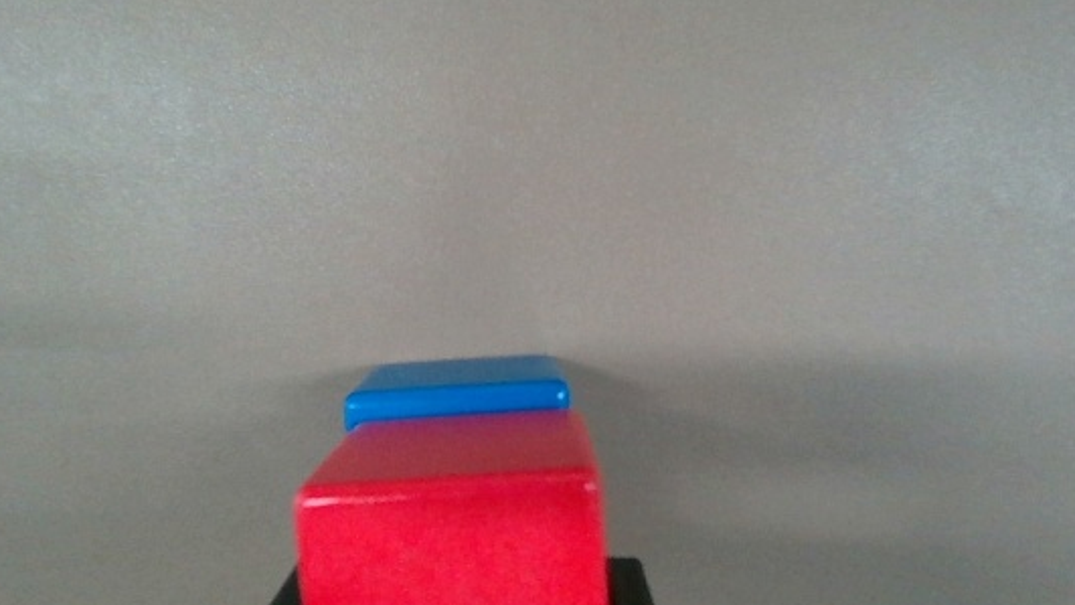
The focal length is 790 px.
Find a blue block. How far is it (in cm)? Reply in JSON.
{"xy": [450, 387], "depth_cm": 17.6}
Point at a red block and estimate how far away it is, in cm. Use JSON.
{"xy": [454, 589], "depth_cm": 12.4}
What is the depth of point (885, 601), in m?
0.230
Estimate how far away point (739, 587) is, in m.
0.228
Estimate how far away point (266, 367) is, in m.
0.218
